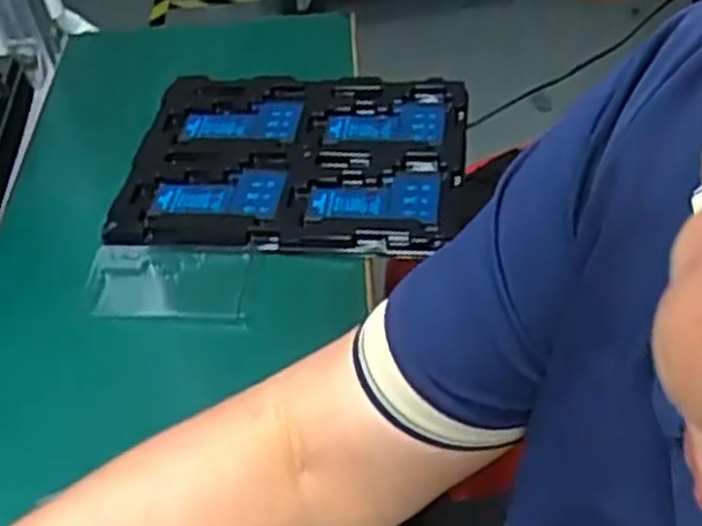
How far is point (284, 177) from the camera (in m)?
0.705
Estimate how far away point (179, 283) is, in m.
0.632
